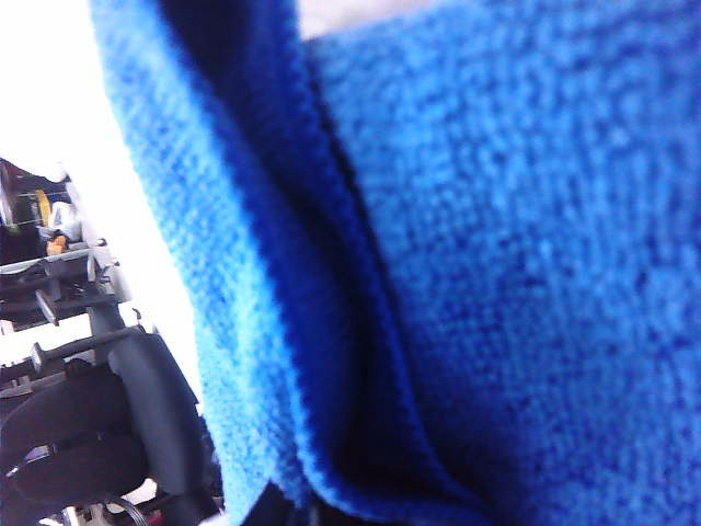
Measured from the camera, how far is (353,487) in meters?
0.078

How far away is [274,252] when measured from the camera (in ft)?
0.242

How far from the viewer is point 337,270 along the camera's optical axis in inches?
3.11

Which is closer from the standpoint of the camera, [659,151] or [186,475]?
[659,151]

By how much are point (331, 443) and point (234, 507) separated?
0.139 feet

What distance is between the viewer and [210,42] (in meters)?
0.071

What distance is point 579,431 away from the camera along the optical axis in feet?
0.254

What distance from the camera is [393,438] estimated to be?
0.277ft

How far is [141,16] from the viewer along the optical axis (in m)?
0.069

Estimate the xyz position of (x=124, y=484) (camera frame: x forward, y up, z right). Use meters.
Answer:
(1.536, -0.686, -0.713)

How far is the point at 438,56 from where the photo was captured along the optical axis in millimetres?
64

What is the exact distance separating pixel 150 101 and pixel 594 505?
3.71 inches

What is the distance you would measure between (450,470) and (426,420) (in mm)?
11

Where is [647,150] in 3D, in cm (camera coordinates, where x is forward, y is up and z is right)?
(6.1, 1.4, 3.6)

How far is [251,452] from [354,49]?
0.232 ft

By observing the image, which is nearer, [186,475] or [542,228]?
[542,228]

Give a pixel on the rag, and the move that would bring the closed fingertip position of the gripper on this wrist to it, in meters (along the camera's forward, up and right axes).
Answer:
(482,252), offset (-0.024, 0.038, 0.027)
